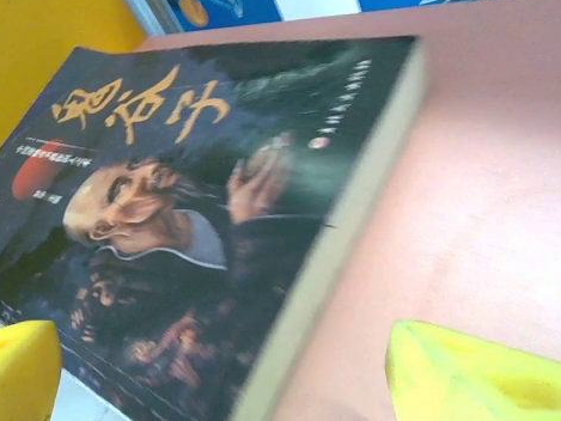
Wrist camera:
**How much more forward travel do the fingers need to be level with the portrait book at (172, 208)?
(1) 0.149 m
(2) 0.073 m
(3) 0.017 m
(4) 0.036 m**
2

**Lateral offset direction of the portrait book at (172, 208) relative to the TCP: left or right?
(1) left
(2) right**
1

